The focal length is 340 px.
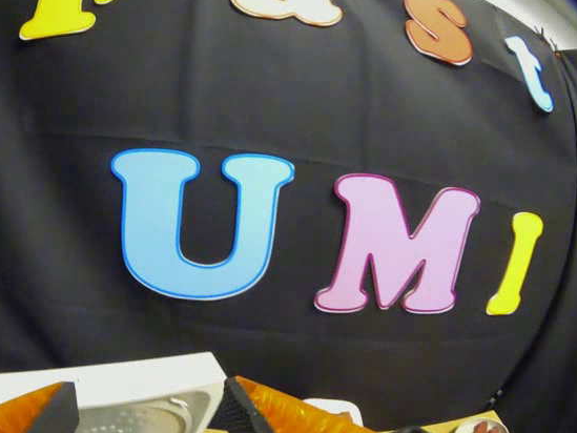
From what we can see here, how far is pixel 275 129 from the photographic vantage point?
24.03 inches

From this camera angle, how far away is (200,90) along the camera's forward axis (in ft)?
1.887

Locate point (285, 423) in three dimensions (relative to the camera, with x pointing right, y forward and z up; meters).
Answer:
(0.007, 0.103, -0.083)

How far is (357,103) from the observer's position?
0.632m

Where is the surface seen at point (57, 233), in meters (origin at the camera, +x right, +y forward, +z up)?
(-0.430, 0.522, -0.035)

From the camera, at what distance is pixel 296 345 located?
0.642 m

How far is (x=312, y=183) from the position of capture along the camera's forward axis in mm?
631

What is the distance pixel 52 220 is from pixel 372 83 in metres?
0.714

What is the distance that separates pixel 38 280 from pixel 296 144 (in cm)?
58.4

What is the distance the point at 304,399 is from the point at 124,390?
57.8cm

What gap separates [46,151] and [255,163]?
1.345 feet

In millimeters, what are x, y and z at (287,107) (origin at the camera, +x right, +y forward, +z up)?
(12, 610, 228)

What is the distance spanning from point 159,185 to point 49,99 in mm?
310

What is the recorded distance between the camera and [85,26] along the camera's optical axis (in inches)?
19.75

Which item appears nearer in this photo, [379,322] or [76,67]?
[76,67]

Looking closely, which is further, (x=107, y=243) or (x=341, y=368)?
(x=341, y=368)

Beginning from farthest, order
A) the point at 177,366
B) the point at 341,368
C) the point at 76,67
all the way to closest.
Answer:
the point at 341,368 > the point at 76,67 > the point at 177,366

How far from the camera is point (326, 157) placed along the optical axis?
2.068 ft

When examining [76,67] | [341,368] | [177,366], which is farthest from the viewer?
[341,368]

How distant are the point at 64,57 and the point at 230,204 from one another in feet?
1.601

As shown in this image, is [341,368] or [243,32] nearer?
[243,32]

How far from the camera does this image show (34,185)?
0.501 meters

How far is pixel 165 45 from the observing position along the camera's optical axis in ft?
1.807
